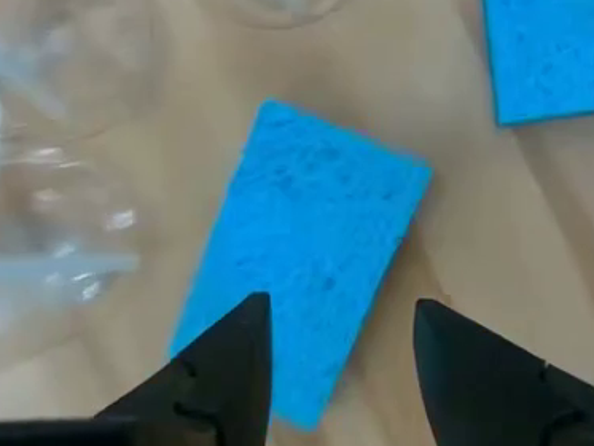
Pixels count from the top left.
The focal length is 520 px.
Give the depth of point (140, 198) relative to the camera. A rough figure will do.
21 cm.

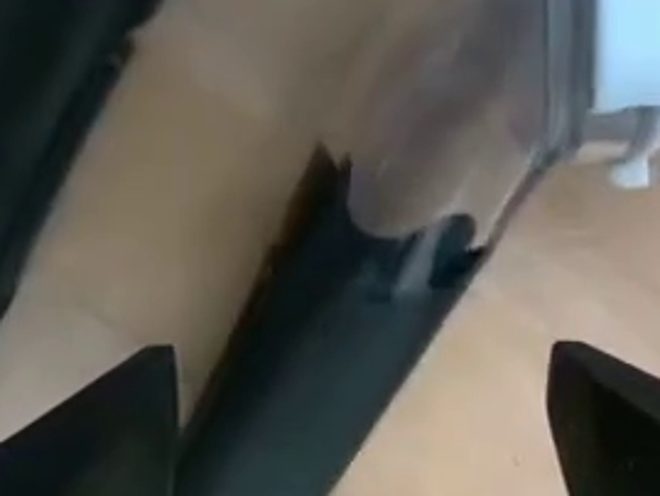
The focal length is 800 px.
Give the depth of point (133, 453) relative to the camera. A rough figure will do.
8 cm.

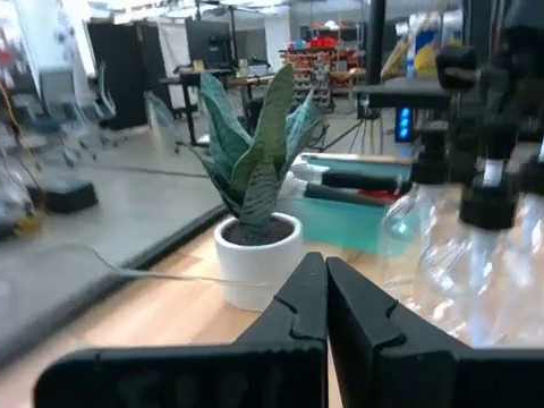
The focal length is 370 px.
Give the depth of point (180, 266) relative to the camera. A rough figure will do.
54 cm.

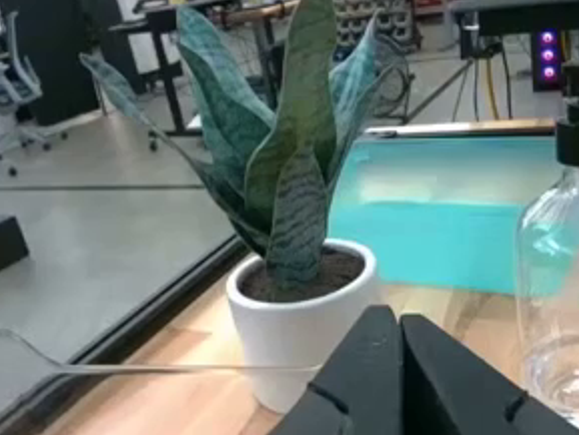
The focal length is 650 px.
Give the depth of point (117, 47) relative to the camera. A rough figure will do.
463 cm.

